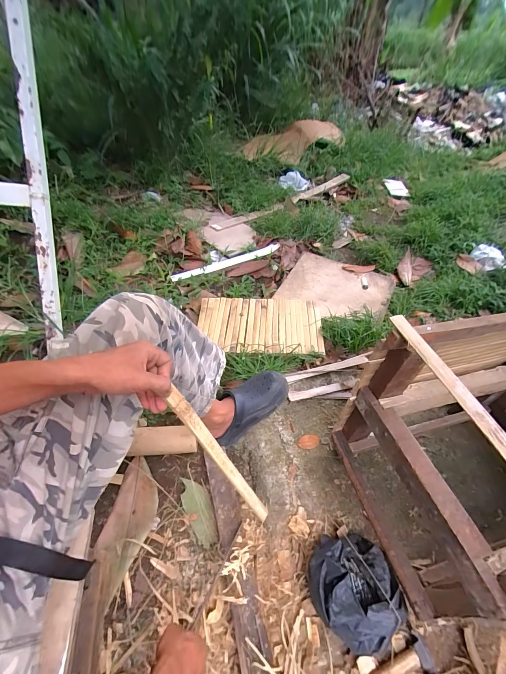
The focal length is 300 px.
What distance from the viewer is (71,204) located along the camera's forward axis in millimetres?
1398

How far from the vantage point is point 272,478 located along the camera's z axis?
75.6 centimetres

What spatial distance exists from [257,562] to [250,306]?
0.82 meters

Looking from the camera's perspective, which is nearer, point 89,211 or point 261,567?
point 261,567

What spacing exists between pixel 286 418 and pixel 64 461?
594 millimetres

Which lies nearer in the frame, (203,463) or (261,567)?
(261,567)

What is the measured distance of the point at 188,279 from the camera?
1283 mm

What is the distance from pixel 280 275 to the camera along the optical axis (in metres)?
1.41

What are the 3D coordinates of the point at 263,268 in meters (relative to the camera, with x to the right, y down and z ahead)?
(0.051, -0.325, 1.423)

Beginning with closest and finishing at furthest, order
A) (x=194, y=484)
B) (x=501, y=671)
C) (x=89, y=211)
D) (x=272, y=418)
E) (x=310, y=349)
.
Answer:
(x=501, y=671), (x=194, y=484), (x=272, y=418), (x=310, y=349), (x=89, y=211)

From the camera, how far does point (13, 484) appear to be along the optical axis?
36.4 centimetres

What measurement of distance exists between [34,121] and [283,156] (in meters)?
2.02

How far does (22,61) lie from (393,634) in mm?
1356

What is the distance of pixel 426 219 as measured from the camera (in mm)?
1727

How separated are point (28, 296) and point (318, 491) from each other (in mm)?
1178

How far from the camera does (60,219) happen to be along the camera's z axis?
4.454 feet

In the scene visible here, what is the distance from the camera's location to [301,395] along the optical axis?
89.7cm

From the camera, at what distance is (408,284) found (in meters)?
1.40

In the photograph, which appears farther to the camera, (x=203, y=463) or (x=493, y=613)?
(x=203, y=463)

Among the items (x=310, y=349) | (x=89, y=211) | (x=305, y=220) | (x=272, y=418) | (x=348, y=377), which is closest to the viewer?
(x=272, y=418)

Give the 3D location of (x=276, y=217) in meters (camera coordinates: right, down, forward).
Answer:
(0.137, -0.701, 1.757)

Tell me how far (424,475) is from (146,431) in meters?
0.63

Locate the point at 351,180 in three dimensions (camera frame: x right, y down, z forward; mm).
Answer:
(743, -1176, 2265)
